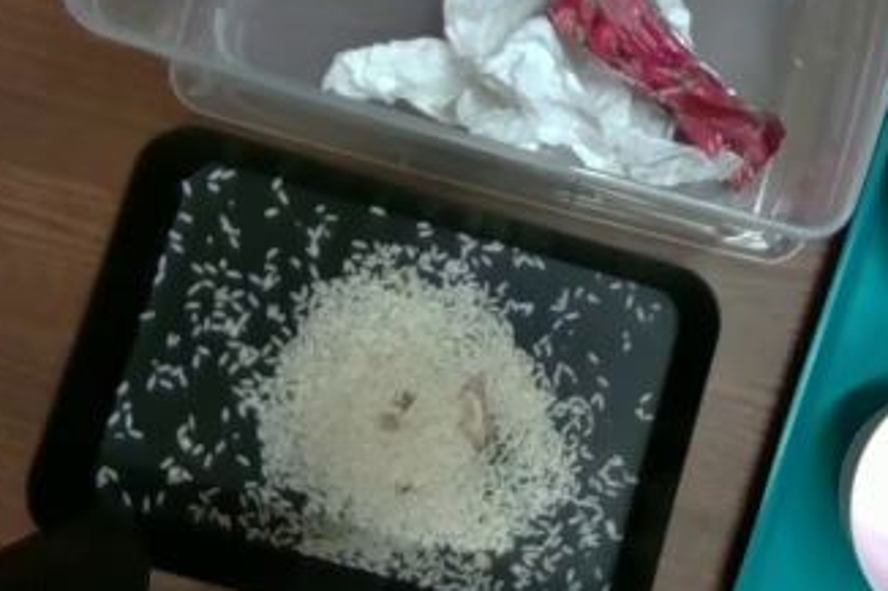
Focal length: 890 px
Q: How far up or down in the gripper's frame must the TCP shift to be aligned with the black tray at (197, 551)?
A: down 236 millimeters
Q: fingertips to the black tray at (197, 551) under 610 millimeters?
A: yes
